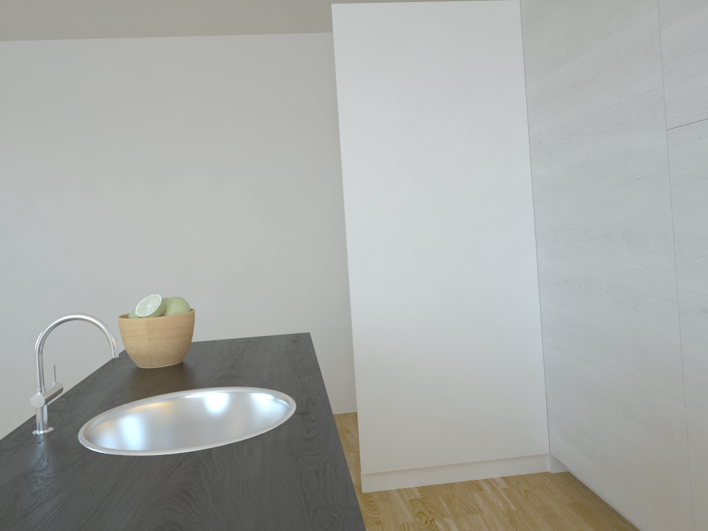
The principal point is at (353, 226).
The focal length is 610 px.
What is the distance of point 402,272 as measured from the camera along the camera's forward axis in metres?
3.02

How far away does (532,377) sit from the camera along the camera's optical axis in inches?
121

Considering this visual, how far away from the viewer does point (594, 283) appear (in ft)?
8.31

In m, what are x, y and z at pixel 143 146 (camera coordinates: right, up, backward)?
(-1.44, 0.55, -4.19)

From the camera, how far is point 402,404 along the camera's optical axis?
9.87 feet

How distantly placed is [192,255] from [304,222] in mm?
805

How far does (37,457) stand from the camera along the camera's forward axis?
999mm

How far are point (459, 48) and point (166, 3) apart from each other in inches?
70.5

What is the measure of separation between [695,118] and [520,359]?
1584 millimetres

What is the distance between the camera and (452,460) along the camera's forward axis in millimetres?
3032

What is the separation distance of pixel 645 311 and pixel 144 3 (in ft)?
10.3

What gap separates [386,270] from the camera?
3006 millimetres

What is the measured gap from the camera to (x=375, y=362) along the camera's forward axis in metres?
2.99

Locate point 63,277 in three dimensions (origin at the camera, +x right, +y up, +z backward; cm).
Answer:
(-196, -34, -412)

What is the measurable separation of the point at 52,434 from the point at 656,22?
6.83 ft

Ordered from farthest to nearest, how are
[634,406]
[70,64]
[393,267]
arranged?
[70,64] > [393,267] > [634,406]

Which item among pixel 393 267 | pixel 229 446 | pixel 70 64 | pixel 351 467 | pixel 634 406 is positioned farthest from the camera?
pixel 70 64

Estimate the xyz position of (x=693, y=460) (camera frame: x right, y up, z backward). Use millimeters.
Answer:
(1098, -755, -1981)

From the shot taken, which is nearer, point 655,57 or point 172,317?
point 172,317

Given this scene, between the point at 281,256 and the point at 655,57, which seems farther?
the point at 281,256

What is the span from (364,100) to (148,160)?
1.89m

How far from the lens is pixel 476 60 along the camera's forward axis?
3.07 m

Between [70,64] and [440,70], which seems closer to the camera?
[440,70]
